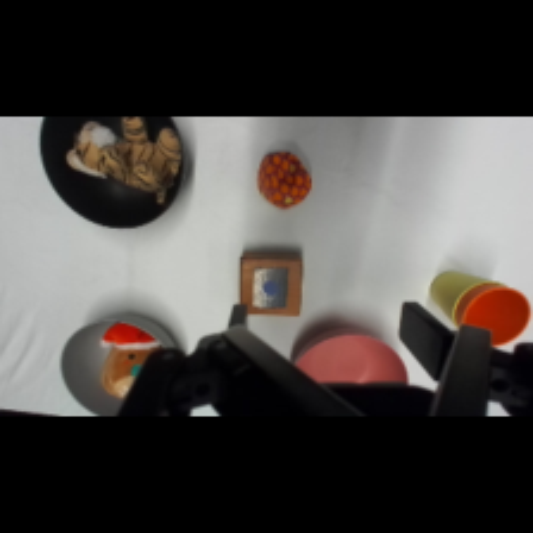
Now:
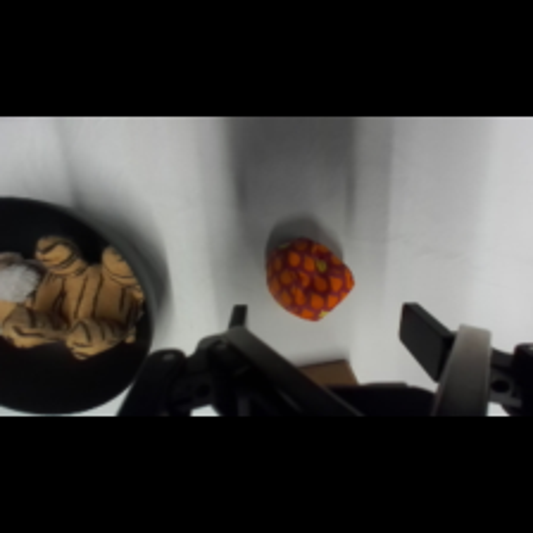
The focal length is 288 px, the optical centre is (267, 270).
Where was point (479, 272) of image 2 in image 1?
[397, 206]
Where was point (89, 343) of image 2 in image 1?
[147, 174]
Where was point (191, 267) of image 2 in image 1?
[210, 162]
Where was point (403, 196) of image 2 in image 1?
[355, 142]
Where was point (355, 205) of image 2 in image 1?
[324, 142]
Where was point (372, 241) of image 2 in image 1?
[330, 169]
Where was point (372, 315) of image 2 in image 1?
[322, 222]
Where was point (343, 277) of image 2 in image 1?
[304, 177]
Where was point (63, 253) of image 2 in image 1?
[138, 124]
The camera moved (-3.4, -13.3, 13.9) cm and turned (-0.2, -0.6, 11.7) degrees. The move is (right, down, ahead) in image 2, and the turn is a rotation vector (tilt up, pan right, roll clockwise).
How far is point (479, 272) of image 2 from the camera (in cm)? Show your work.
In image 1: (397, 206)
Lens distortion: small
Without the rotation = (397, 206) rotated by (0.2, 0.6, -11.7) degrees = (385, 179)
Shift in x = 385 - 479 = -94 px
Pixels from centre = 385 - 267 = 118 px
Depth = (focal length * move right - pixels from centre * move ahead) / shift = (288 * (-3.4) - 118 * 13.9) / (-94) = (-979.2 - 1640.2) / (-94) = -2619.4 / (-94) = 27.9 cm
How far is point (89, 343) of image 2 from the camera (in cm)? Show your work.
In image 1: (147, 174)
Lens distortion: small
Without the rotation = (147, 174) rotated by (0.2, 0.6, -11.7) degrees = (133, 199)
Shift in y = 199 - 343 = -144 px
Pixels from centre = 199 - 270 = -71 px
Depth = (focal length * move down - pixels from centre * move ahead) / shift = (288 * (-13.3) - (-71) * 13.9) / (-144) = (-3830.4 - (-986.9)) / (-144) = -2843.5 / (-144) = 19.7 cm
